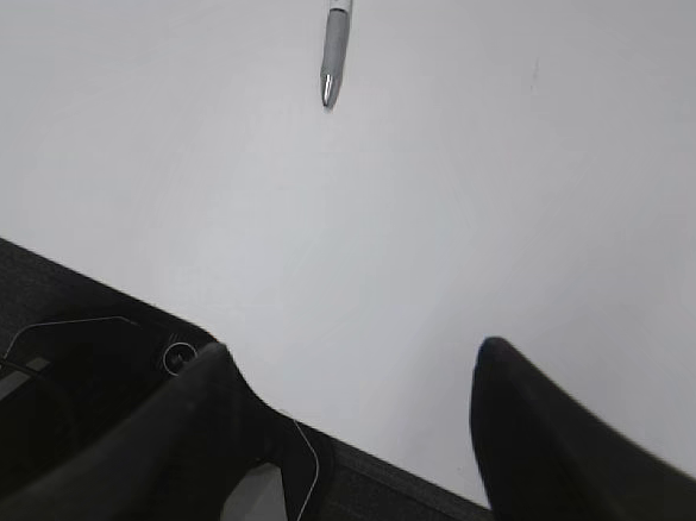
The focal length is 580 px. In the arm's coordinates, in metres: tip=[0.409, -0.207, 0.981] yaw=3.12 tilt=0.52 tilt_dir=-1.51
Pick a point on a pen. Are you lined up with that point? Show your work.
Pen: pixel (337, 50)
Where the gripper would land: (366, 343)
Error right in the image ≈ -0.014 m
Error up in the image ≈ 0.161 m
Image right, in the arm's axes = (cos(yaw), sin(yaw)) = (cos(3.12), sin(3.12)) = (-1.000, 0.022)
Image up, in the arm's axes = (-sin(yaw), cos(yaw)) = (-0.022, -1.000)
Move = error right × image right + error up × image up = -0.014 × (-1.000, 0.022) + 0.161 × (-0.022, -1.000) = (0.010, -0.161) m
New position = tip + move = (0.409, -0.207) + (0.010, -0.161) = (0.419, -0.368) m
Distance to move = √(0.010² + (-0.161)²) = 0.161 m
Lined up (within 0.02 m)? 0.161 ≥ 0.02, so no
